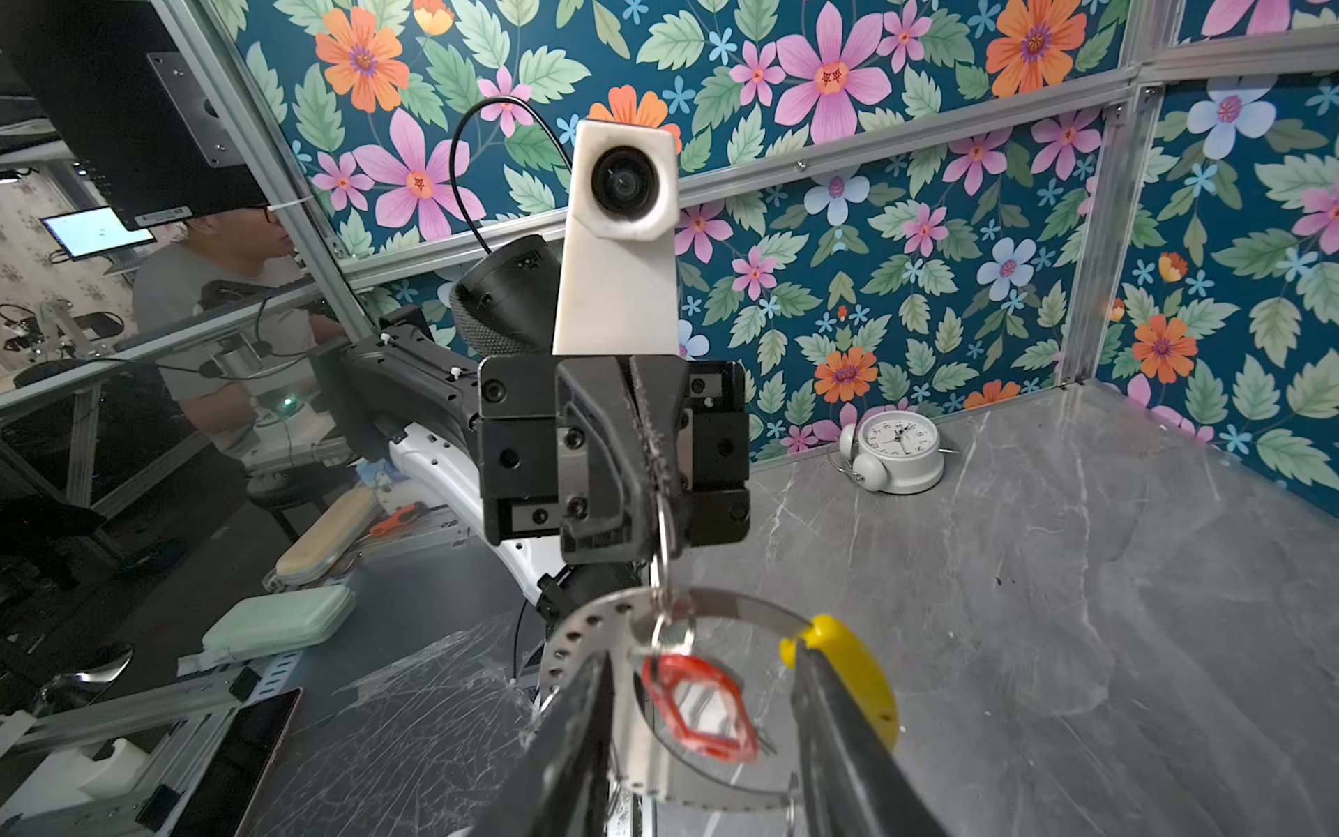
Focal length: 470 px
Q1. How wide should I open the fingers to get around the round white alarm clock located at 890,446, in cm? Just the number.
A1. 11.6

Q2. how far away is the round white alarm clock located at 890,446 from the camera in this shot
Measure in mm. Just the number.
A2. 637

